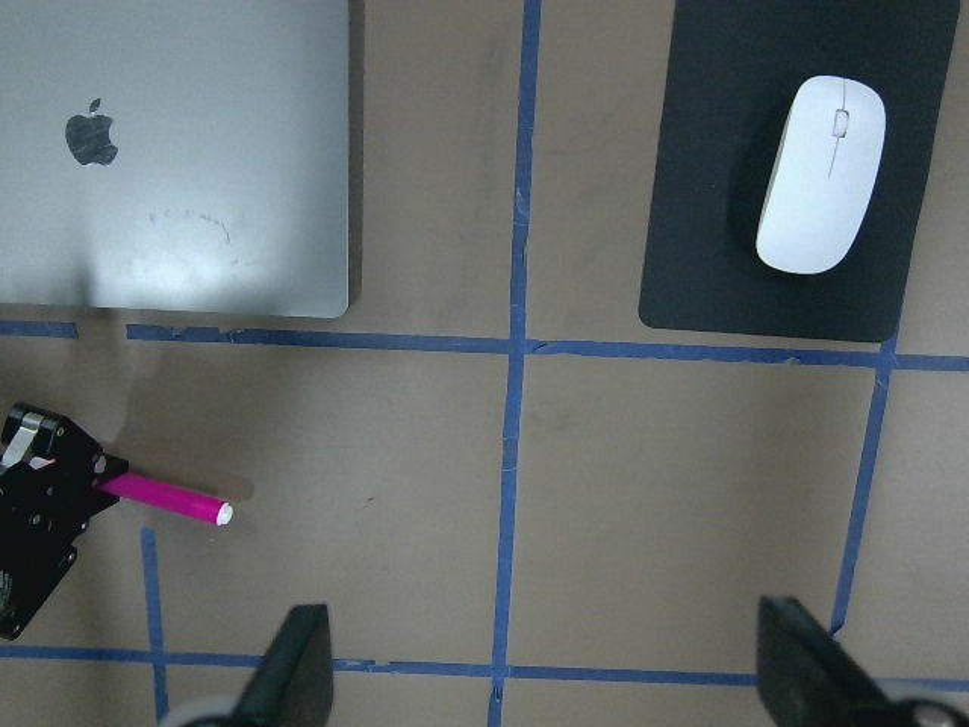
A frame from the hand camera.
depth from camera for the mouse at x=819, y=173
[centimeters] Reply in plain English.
From where the picture was taken, the mouse at x=819, y=173 is about 40.2 cm away.

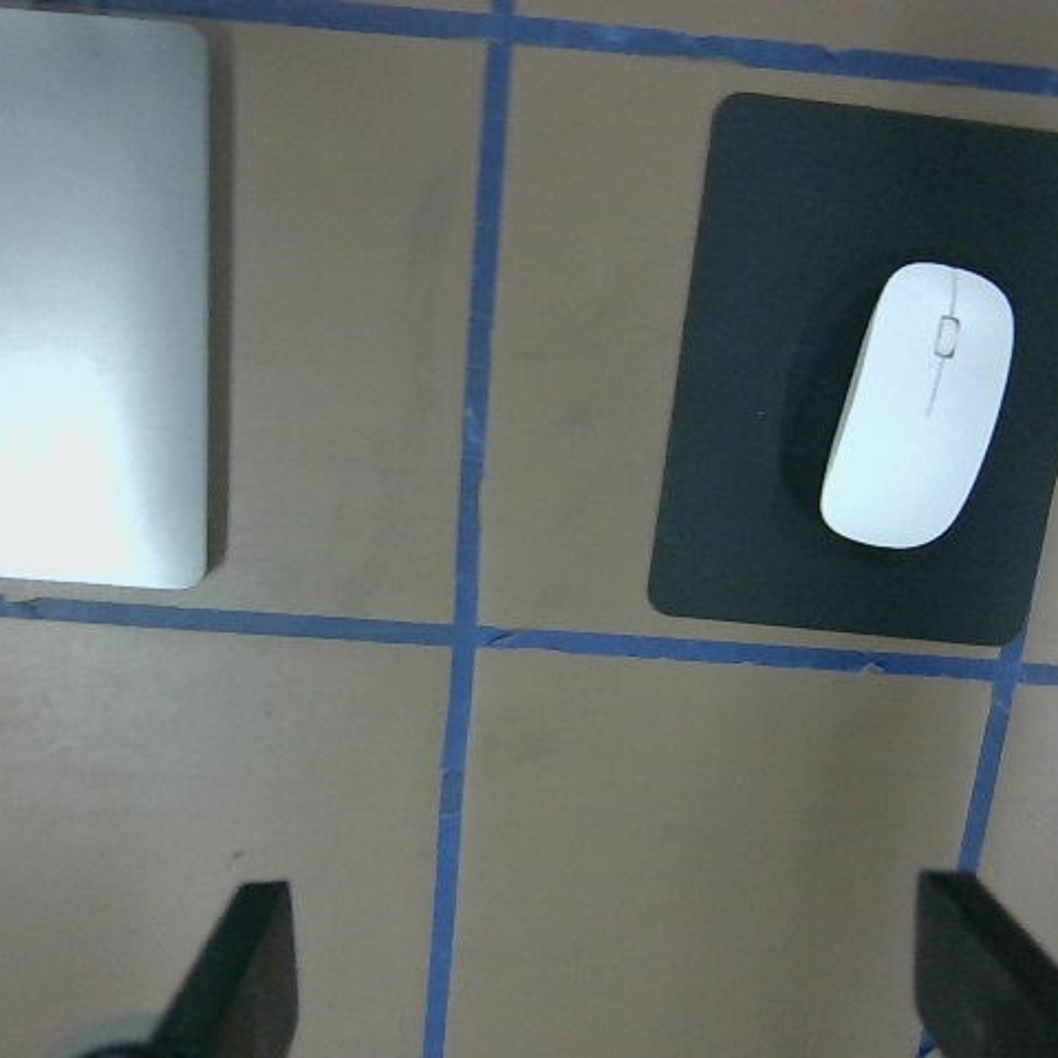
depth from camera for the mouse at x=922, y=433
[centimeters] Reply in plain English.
From where the picture was taken, the mouse at x=922, y=433 is about 39.7 cm away.

